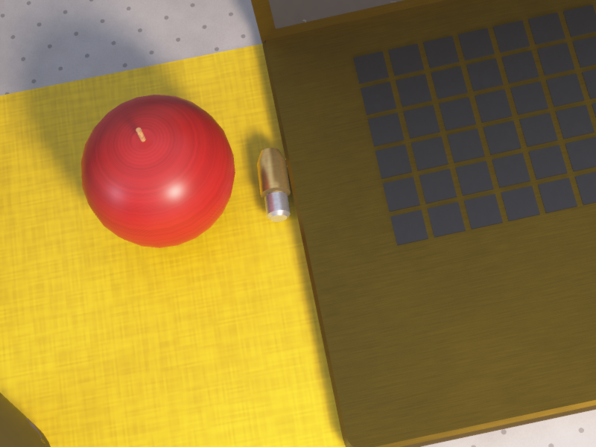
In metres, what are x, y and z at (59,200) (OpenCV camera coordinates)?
(-0.128, -0.013, 0.756)

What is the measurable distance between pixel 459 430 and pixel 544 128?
16.5 cm

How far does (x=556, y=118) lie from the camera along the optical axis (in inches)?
28.67

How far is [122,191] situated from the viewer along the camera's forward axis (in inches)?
26.86

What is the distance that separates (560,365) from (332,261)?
0.123 metres

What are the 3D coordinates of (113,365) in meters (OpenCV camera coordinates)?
(-0.093, 0.072, 0.715)

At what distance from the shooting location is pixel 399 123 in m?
0.736

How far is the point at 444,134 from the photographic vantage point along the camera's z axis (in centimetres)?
73.2

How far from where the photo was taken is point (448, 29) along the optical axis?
0.756 meters

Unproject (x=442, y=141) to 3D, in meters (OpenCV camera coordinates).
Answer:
(0.074, -0.042, 0.729)

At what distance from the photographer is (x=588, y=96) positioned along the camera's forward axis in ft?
2.398

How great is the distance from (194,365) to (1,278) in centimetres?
11.6

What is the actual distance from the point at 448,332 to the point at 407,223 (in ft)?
0.201

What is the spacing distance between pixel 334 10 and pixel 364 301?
0.162 metres

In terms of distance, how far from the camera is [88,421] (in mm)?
705

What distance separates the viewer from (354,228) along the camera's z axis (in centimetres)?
71.7

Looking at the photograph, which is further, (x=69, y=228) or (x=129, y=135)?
(x=69, y=228)

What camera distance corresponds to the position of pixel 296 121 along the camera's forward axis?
2.443ft

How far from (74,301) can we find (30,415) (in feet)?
0.206

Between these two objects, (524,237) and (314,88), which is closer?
(524,237)
